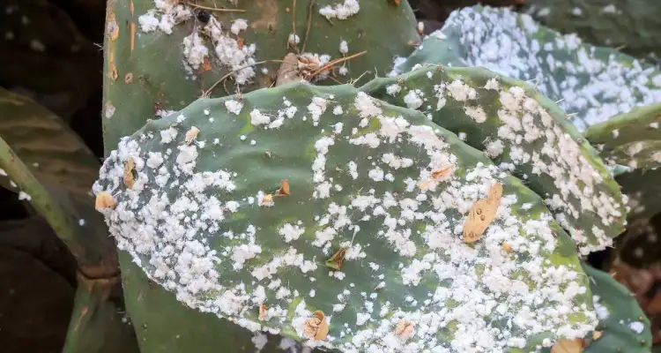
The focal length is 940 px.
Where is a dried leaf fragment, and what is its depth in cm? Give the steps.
Position in the image: (482, 214)
Edges: (465, 242), (500, 184)
Size in the image = sqrt((500 - 465)^2 + (242 - 184)^2) = 68 px
Actual size ≈ 3.6 cm
Depth = focal length * actual size / size in the image = 940 * 3.6 / 68 = 49.8 cm
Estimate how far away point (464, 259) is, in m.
0.504
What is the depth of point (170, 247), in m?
0.494
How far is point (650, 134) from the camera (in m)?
0.532
